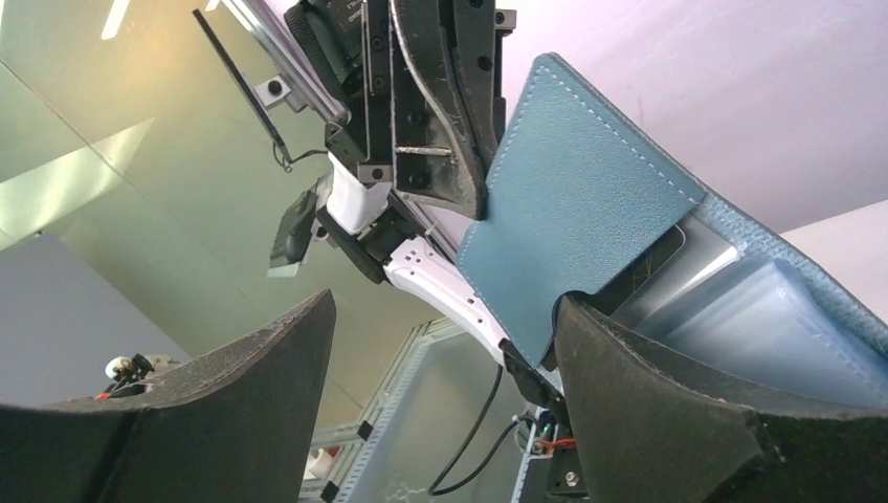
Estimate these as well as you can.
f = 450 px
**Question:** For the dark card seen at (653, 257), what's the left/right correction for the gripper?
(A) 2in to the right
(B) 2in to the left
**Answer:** A

